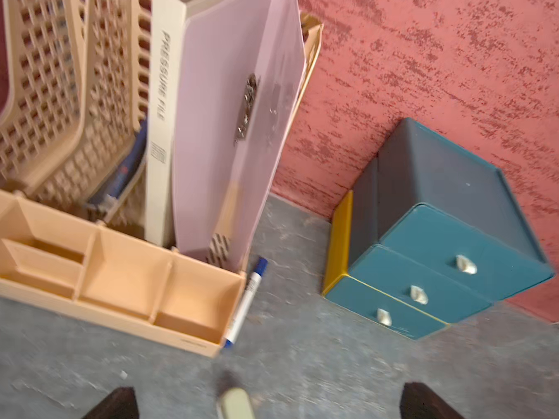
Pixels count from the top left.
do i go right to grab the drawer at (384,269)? yes
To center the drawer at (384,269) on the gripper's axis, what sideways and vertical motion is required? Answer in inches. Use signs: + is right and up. 6.3, -4.7
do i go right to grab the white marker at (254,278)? no
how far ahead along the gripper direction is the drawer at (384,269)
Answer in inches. 10.4
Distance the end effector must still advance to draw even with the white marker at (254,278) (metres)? 0.293
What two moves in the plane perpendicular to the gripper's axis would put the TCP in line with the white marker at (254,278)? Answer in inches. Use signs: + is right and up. -0.9, -6.0
